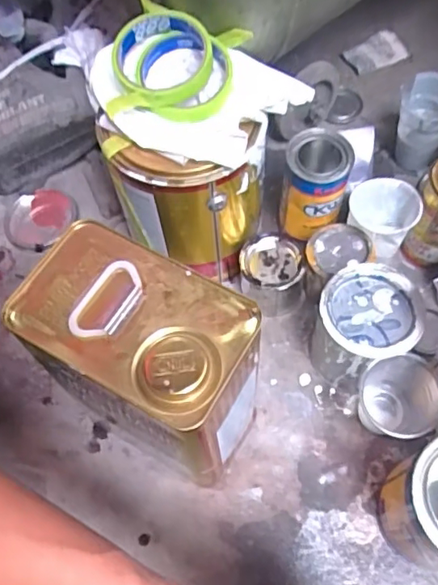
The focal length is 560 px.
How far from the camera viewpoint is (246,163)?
0.524 metres

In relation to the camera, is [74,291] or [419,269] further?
[419,269]

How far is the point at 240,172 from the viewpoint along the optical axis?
1.733 feet

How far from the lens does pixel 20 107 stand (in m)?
0.733

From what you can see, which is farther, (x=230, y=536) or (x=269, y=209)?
(x=269, y=209)

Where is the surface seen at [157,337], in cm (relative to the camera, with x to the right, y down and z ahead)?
(-4.3, 3.2, 38.9)

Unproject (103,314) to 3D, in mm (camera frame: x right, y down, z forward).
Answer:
(-82, 16, 397)

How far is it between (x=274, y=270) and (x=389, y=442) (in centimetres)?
22.5

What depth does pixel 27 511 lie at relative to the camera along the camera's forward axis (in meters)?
0.311

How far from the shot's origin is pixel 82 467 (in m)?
0.603

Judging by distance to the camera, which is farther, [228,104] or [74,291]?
[228,104]

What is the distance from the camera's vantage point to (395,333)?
530mm

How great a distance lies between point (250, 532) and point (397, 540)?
0.467ft

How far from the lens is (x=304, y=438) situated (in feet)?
1.967

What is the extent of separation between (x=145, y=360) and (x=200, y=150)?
23.9 cm

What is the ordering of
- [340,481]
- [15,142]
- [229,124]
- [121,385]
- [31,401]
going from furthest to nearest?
[15,142]
[31,401]
[340,481]
[229,124]
[121,385]

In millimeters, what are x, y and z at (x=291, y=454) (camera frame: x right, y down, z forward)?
(78, 173, 593)

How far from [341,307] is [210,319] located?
0.201 metres

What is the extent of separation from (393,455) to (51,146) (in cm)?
57.5

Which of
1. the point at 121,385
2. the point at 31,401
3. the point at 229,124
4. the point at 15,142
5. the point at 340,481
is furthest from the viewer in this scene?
the point at 15,142

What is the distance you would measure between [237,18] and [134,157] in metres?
0.160

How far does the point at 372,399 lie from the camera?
59.9 centimetres

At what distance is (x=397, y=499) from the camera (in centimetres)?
53.8
